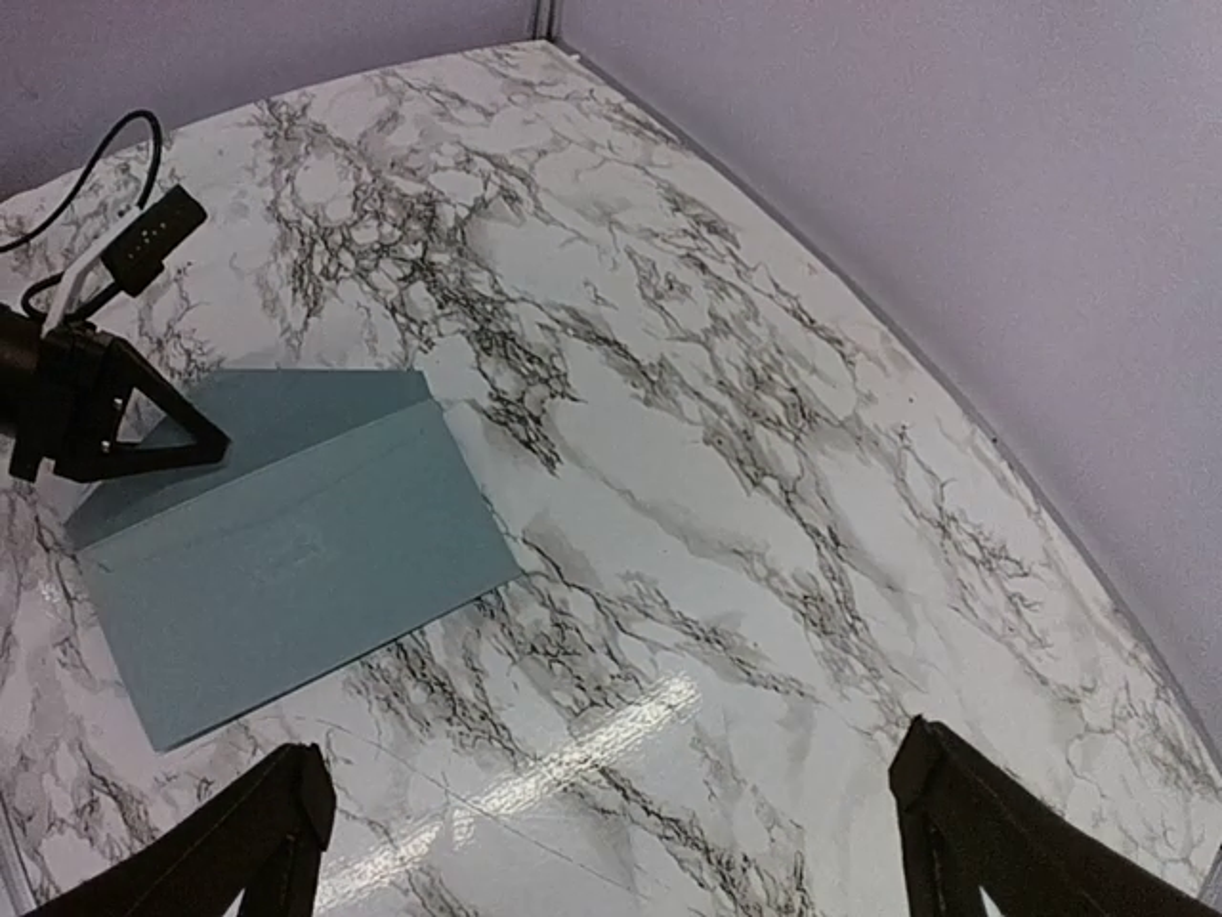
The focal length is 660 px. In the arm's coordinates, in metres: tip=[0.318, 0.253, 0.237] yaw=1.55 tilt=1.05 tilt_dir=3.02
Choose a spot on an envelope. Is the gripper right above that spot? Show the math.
Envelope: pixel (252, 574)
Going straight down, the gripper lands at: (521, 825)
Gap right in the image ≈ -0.144 m
Gap up in the image ≈ 0.110 m
Image right, in the arm's axes = (cos(yaw), sin(yaw)) = (cos(1.55), sin(1.55)) = (0.021, 1.000)
Image up, in the arm's axes = (-sin(yaw), cos(yaw)) = (-1.000, 0.021)
Move = gap right * image right + gap up * image up = -0.144 * (0.021, 1.000) + 0.110 * (-1.000, 0.021) = (-0.113, -0.142) m
Goal = tip + move = (0.318, 0.253) + (-0.113, -0.142) = (0.205, 0.111) m
Length of the move = sqrt((-0.113)^2 + (-0.142)^2) = 0.181 m
Lined up (within 0.02 m)? 0.181 >= 0.02, so no
